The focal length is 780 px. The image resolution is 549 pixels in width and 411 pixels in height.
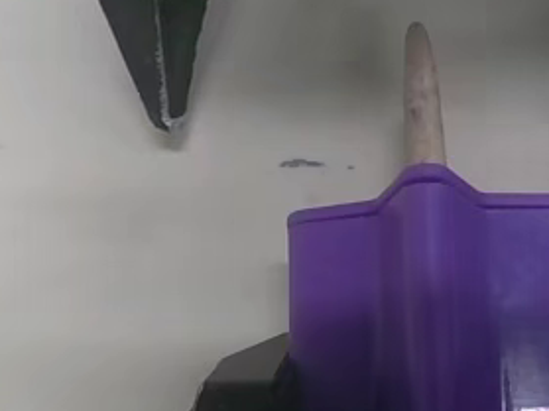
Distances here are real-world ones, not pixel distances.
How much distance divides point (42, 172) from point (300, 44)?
0.135 ft

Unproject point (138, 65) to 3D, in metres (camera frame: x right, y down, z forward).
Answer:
(-0.017, -0.018, 0.103)

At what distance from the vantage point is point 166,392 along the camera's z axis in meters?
0.100

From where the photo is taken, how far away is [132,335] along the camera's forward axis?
0.103m

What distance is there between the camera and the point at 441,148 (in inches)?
4.09

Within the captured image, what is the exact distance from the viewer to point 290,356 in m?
0.085

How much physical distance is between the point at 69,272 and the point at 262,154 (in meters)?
0.031

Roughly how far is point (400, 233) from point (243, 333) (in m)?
0.031

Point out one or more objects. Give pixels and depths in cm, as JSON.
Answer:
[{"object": "purple block", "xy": [435, 325], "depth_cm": 7.5}]

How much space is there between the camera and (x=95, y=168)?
113mm

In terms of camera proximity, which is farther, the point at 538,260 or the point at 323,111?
the point at 323,111

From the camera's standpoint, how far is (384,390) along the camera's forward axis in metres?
0.078

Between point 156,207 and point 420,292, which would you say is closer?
point 420,292

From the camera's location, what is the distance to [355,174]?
107 millimetres

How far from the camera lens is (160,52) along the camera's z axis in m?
0.101

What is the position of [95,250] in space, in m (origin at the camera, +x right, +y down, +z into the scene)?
(-0.024, 0.006, 0.108)
